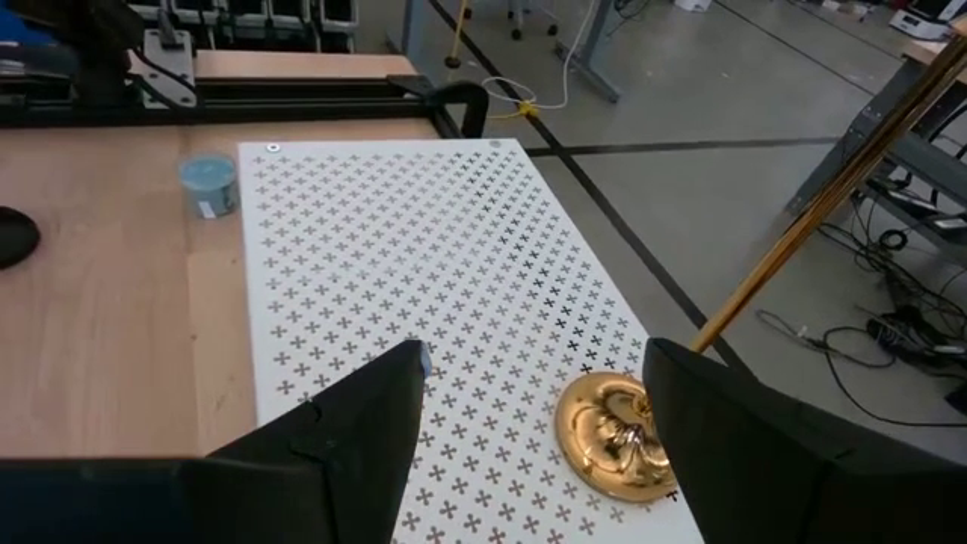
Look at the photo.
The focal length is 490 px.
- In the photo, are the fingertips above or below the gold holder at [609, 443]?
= Above
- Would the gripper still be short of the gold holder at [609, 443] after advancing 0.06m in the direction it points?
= Yep
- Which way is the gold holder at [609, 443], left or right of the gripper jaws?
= right
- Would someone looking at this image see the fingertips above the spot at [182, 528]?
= Yep
